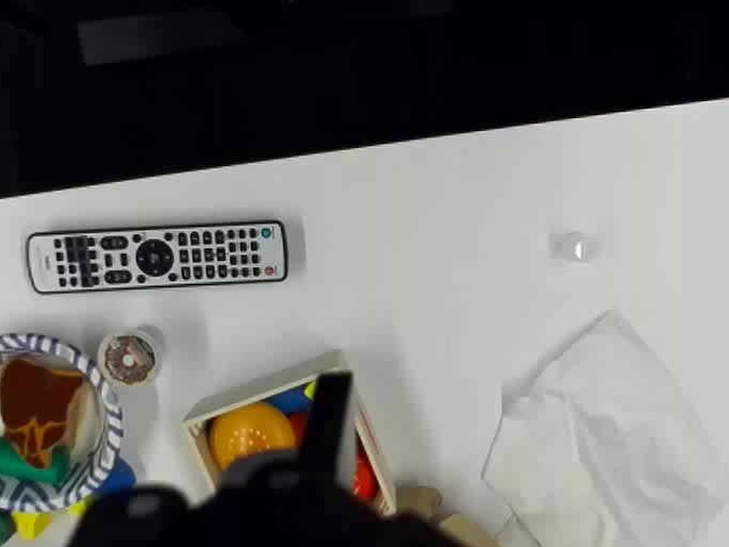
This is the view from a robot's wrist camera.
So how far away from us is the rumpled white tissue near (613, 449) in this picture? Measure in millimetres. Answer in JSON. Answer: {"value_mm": 688}
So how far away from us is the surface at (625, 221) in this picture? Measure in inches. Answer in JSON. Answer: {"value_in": 26.1}
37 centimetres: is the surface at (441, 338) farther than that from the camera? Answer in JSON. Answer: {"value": true}
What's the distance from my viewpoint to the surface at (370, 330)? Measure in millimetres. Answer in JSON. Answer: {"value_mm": 678}
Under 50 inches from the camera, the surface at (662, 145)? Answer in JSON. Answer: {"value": true}
